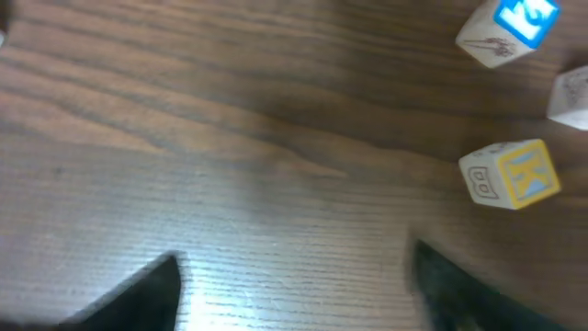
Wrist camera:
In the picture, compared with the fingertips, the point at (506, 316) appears lower.
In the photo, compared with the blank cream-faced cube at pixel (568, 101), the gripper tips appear lower.
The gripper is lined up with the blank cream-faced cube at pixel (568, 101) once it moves 167 millimetres right and 31 millimetres up.
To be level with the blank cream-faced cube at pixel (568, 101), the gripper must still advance 108 millimetres.
